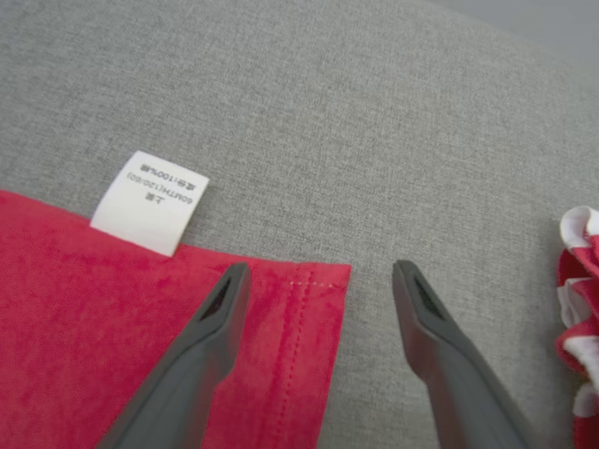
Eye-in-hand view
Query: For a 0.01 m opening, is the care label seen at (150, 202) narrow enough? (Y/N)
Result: N
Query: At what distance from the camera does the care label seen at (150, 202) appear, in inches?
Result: about 4.4 in
